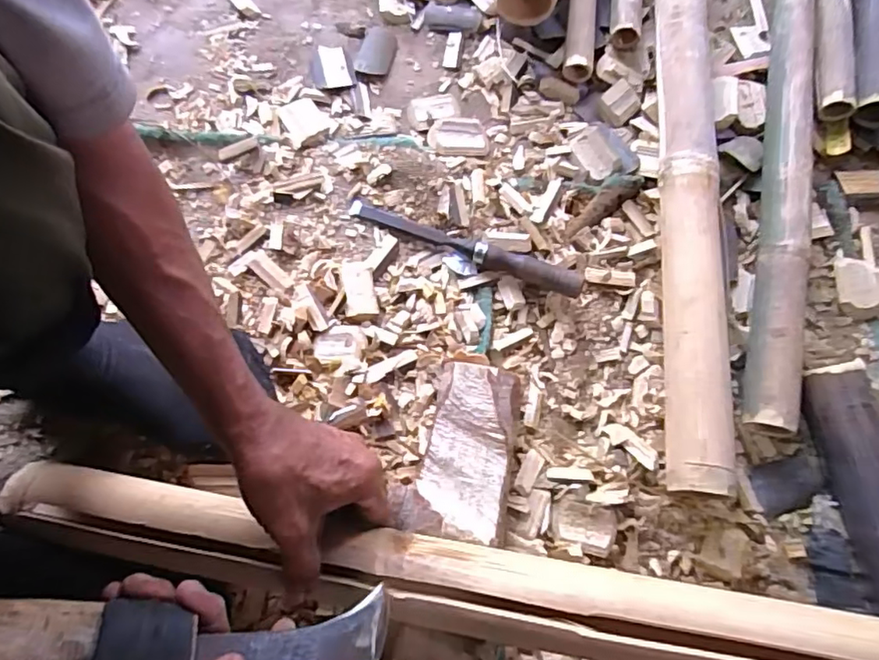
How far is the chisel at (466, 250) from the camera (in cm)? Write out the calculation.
Edge pixels: (349, 210), (583, 289)
Actual size ≈ 24.8 cm
Size in pixels = sqrt((583 - 349)^2 + (289 - 210)^2) = 247 px
Focal length ≈ 580 px
Depth = focal length * actual size / size in pixels = 580 * 24.8 / 247 = 58.2 cm
